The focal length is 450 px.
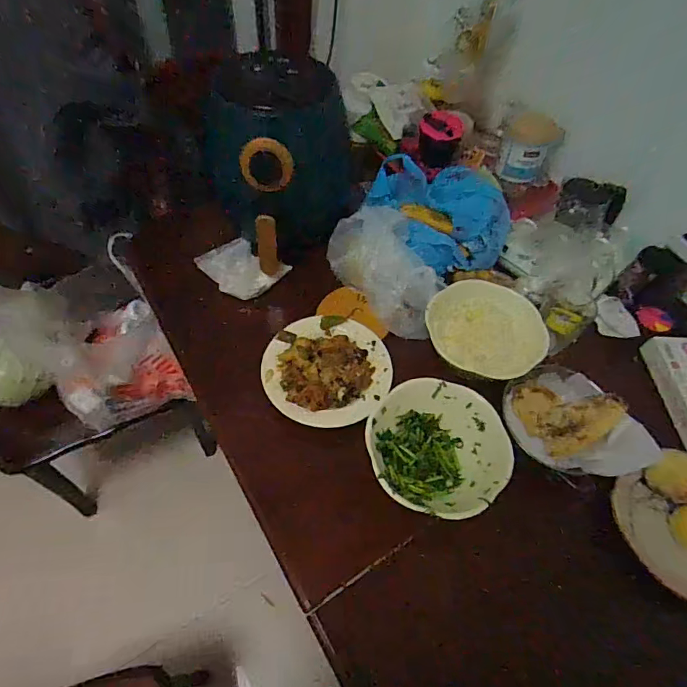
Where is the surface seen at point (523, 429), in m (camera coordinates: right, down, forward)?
(0.289, 0.137, 0.718)

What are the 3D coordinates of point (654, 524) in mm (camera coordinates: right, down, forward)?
(445, 259, 641)

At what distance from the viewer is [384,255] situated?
0.787 meters

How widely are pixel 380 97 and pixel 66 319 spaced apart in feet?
3.016

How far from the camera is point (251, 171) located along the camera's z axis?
0.706 m

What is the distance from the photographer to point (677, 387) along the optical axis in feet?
2.458

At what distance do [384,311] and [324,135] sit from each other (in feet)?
1.119

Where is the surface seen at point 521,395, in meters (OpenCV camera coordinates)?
(0.288, 0.085, 0.726)

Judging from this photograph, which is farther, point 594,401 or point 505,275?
point 505,275

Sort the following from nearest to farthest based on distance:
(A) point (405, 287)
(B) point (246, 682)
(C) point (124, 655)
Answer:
(A) point (405, 287), (C) point (124, 655), (B) point (246, 682)

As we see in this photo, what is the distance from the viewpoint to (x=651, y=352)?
0.806m

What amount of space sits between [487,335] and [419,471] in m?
0.272

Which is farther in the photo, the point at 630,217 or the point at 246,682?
the point at 246,682

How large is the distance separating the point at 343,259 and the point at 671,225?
1.997 feet

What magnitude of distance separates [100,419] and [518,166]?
107.4 cm

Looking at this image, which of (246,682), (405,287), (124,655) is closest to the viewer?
(405,287)

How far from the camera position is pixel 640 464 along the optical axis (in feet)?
2.106

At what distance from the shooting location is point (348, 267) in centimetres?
80.1

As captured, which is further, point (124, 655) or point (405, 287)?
point (124, 655)

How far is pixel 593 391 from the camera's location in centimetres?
69.5

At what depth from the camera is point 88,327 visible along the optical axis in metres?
1.043

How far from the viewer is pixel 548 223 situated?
92.9cm

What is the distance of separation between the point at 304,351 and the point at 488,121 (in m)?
0.728
